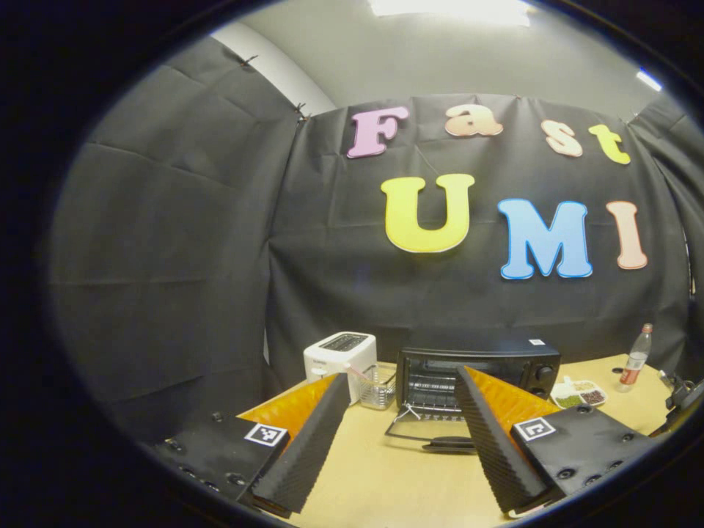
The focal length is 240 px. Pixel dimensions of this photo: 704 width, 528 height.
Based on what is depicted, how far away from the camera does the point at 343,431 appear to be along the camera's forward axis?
38.9 cm

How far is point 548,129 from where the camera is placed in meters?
0.589

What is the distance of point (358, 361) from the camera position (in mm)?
529

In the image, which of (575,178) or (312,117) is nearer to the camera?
(575,178)

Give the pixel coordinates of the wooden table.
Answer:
(394, 484)

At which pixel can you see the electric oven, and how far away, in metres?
[507,369], 0.372 metres

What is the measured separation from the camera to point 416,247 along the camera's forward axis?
0.785 m

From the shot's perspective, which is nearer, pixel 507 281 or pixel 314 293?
pixel 507 281

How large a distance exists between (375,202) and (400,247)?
0.233 meters

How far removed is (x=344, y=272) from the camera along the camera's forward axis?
89.8 cm

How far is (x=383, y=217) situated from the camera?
0.861 m

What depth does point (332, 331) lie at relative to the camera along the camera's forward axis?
90.2cm

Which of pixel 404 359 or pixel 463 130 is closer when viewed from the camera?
pixel 404 359

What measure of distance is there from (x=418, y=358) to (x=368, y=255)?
504mm

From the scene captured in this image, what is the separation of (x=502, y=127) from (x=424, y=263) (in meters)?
0.783

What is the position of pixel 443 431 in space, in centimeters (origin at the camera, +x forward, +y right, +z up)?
(34.8, 17.1, -40.6)

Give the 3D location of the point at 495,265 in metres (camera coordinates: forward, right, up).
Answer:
(0.672, 0.470, -0.002)

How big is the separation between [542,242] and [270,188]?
3.758 ft

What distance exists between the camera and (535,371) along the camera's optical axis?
31.0 centimetres
